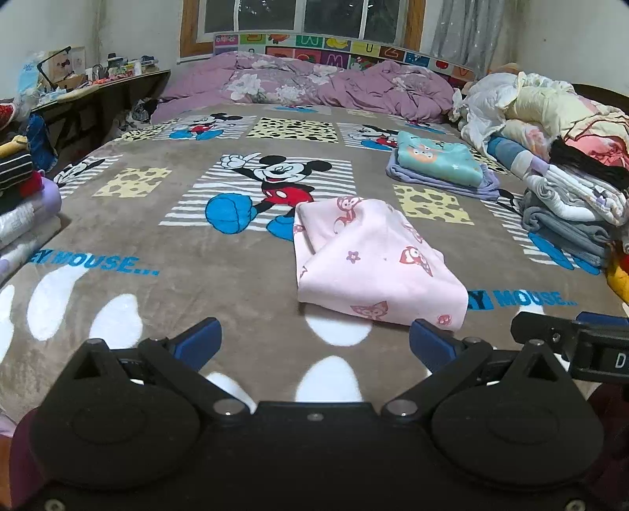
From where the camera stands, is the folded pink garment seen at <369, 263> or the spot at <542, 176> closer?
the folded pink garment seen at <369, 263>
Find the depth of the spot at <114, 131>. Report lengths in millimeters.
1379 mm
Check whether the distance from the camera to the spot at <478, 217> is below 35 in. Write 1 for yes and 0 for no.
1
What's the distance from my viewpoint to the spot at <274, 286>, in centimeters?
31.2 cm
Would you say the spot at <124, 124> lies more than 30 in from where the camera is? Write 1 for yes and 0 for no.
1
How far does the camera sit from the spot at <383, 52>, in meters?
1.465 m
